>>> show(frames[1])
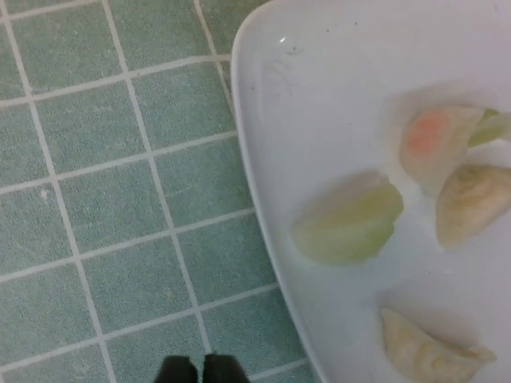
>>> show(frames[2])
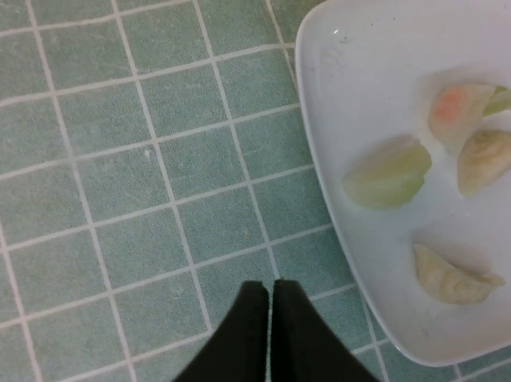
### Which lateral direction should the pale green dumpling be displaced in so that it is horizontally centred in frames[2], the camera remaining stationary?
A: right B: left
B: left

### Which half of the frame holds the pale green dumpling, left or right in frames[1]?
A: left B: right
B: right

